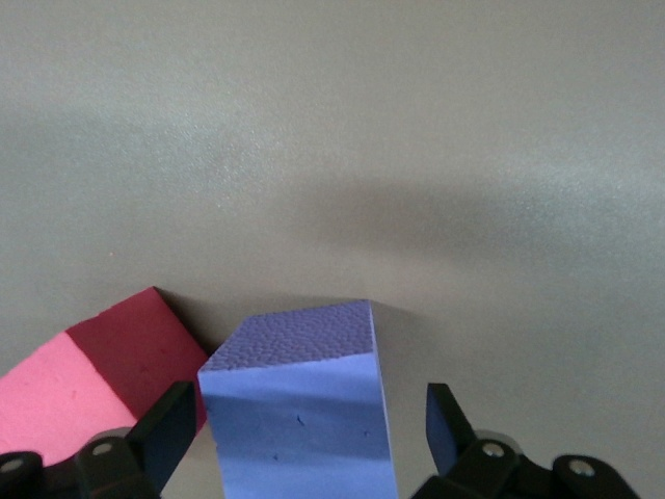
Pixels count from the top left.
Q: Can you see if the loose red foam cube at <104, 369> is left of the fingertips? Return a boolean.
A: True
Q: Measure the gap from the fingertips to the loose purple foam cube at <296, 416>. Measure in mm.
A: 32
